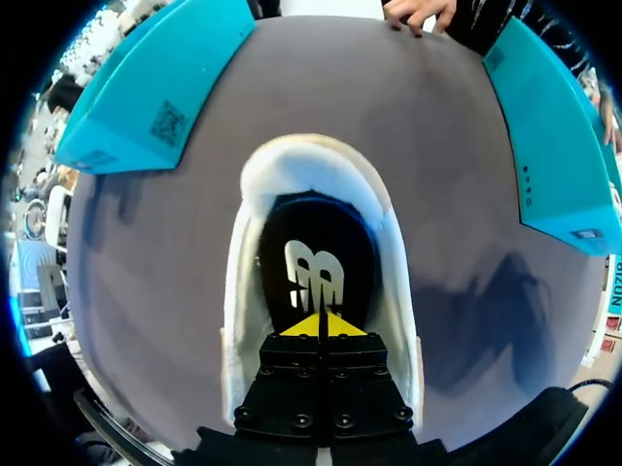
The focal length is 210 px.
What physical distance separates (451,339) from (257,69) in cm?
38.6

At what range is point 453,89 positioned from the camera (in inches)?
6.70

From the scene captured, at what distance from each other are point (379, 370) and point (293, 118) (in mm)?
212

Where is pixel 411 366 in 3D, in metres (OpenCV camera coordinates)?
(0.038, 0.056, 0.070)

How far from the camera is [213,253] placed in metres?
0.175

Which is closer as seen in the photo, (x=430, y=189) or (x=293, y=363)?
(x=293, y=363)

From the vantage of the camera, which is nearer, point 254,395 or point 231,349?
point 254,395

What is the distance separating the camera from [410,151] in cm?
16.9

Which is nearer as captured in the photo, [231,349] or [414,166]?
[231,349]

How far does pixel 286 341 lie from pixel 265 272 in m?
0.037

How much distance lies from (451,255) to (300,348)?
15.6cm

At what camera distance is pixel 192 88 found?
0.508ft

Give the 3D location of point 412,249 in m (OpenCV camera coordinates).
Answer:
(0.075, 0.009, 0.165)

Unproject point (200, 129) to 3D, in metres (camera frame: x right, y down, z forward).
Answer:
(-0.148, -0.130, 0.185)

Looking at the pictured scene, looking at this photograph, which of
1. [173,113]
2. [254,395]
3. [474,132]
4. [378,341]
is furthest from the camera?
[474,132]

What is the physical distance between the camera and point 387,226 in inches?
2.95

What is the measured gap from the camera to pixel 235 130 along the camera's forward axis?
18.2 centimetres

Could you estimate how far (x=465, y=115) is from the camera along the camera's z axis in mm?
168

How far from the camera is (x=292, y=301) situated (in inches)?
4.23

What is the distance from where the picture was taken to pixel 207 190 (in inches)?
7.06

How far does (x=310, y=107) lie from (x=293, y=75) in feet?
0.205

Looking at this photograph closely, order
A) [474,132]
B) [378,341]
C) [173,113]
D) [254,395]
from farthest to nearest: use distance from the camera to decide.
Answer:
[474,132] > [173,113] > [378,341] > [254,395]

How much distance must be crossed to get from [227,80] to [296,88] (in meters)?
0.109
